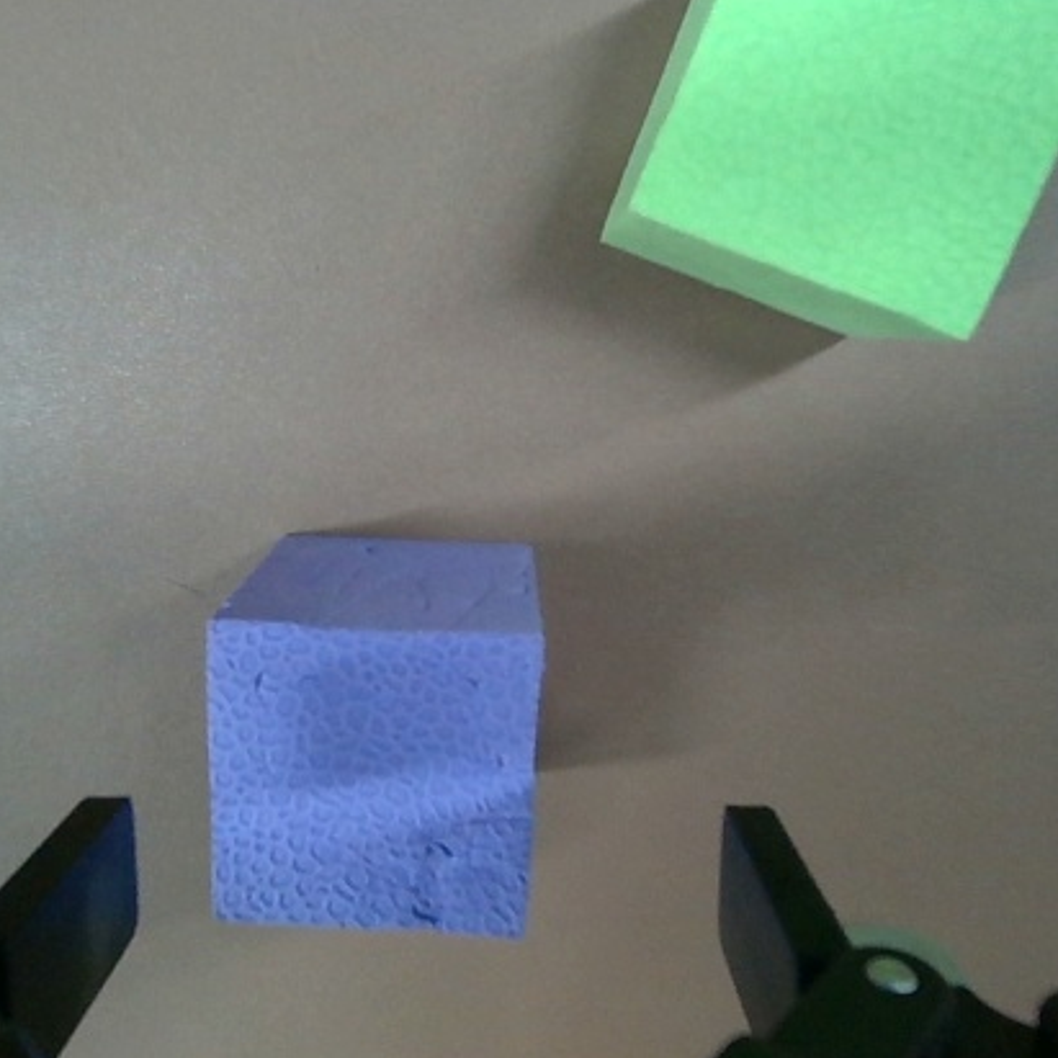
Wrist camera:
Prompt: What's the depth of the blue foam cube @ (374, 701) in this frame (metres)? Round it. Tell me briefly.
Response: From where the picture was taken, the blue foam cube @ (374, 701) is about 0.18m away.

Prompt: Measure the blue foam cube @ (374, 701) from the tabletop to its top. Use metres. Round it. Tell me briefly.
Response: The blue foam cube @ (374, 701) stands 0.06m high.

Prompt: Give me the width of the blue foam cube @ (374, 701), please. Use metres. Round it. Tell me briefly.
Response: The breadth of the blue foam cube @ (374, 701) is about 0.06m.

